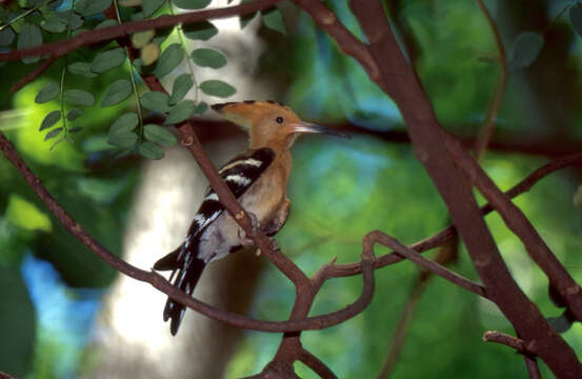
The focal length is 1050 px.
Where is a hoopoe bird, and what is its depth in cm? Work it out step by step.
Pixel: (246, 186)
Edge pixels: (166, 319), (288, 108)
Apparent size = sqrt((288 - 166)^2 + (319 - 108)^2) = 244 px
Actual size ≈ 22.0 cm
Distance from the camera = focal length * actual size / apparent size = 1050 * 22.0 / 244 = 94.7 cm
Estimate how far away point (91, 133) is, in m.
1.123
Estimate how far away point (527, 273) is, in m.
1.092
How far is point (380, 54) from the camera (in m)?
0.603
